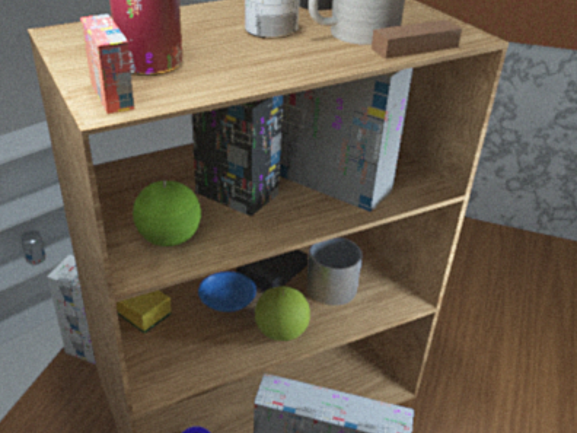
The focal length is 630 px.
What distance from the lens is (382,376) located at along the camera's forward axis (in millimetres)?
1192

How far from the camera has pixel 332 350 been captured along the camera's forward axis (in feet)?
4.058

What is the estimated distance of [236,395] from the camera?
1.134 meters

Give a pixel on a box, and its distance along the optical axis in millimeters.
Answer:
[108, 63], 573 millimeters

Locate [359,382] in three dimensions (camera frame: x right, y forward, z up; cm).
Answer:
(12.8, 117.8, -30.5)

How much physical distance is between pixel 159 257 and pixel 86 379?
0.509 meters

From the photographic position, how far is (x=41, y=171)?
2.213m

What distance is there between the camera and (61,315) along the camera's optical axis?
44.44 inches

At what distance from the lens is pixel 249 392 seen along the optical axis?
114.2cm

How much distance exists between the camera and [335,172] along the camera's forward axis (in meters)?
0.864

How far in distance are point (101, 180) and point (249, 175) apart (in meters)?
0.243

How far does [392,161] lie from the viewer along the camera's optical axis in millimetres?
860

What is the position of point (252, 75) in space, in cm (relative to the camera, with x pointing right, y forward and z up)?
(-4.0, 68.7, 15.4)
